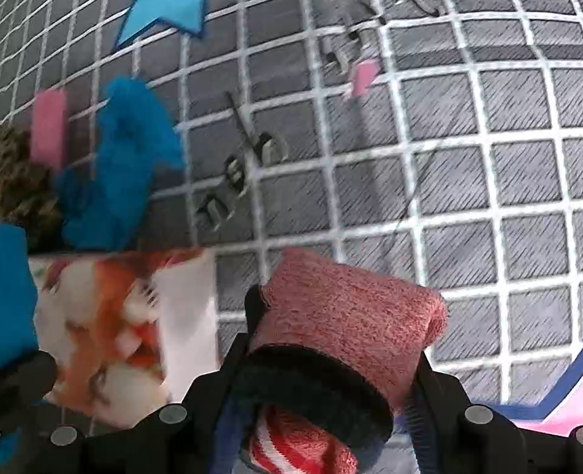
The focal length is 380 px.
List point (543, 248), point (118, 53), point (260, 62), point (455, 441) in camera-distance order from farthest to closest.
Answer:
point (118, 53) → point (260, 62) → point (543, 248) → point (455, 441)

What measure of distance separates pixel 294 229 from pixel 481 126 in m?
0.13

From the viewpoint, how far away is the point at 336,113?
0.743 feet

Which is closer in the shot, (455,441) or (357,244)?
(455,441)

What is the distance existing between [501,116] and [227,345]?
0.759ft

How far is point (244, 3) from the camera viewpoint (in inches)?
9.61

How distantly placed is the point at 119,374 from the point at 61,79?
0.28 meters

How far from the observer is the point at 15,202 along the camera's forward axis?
0.25m

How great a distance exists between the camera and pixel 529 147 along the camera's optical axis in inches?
7.68

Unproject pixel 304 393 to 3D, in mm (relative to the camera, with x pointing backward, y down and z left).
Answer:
(-73, 32, -2)

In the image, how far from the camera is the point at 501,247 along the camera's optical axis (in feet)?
0.66

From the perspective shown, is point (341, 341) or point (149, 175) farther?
point (149, 175)

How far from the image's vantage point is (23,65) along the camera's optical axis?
1.033 ft

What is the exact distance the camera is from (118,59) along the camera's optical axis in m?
0.28

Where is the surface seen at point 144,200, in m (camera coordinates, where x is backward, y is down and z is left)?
(-0.260, -0.026, 0.107)

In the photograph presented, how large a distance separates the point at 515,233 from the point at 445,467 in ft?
0.59

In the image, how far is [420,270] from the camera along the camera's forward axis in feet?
0.70

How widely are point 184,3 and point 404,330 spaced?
0.978ft

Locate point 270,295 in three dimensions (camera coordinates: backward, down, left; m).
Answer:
(-0.098, 0.015, 0.006)

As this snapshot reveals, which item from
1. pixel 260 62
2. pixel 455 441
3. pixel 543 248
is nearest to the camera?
pixel 455 441

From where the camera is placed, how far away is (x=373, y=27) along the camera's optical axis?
8.61 inches

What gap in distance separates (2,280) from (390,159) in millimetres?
207

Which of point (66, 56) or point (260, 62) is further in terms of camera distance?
point (66, 56)
